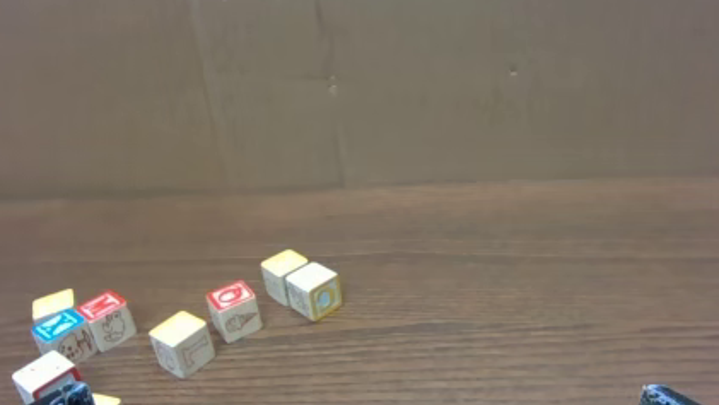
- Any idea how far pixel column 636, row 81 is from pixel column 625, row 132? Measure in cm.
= 5.3
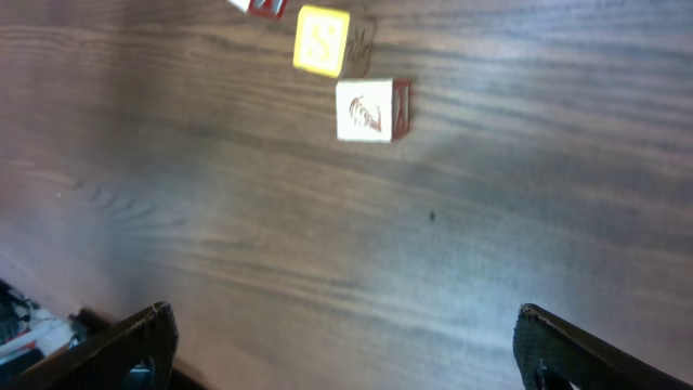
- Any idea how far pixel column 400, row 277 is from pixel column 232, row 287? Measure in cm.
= 16.8
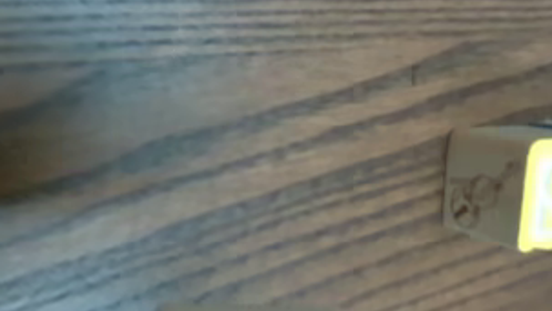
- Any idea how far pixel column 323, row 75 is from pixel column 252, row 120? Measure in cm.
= 2.3
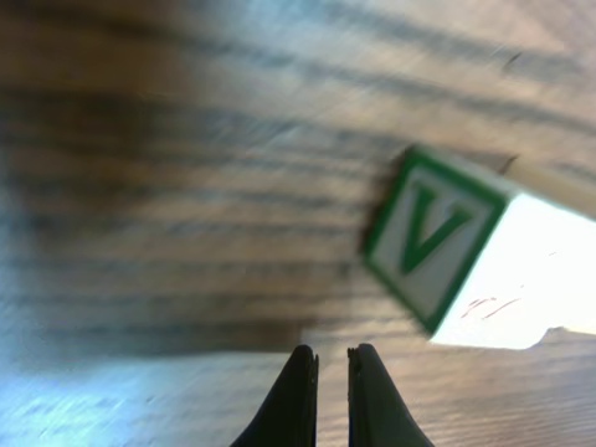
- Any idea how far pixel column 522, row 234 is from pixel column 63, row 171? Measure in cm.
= 7.6
